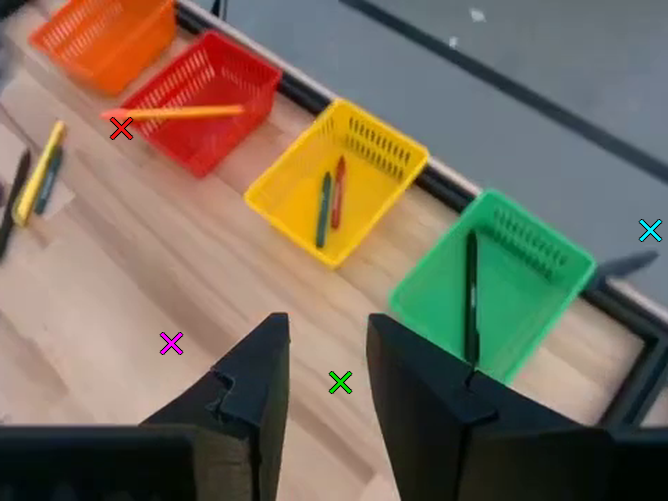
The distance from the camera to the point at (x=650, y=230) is 140.0cm.
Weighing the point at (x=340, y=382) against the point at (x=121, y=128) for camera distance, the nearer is the point at (x=340, y=382).
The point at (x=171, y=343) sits 42.0cm from the camera.
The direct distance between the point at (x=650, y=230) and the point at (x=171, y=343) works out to 146.1cm.
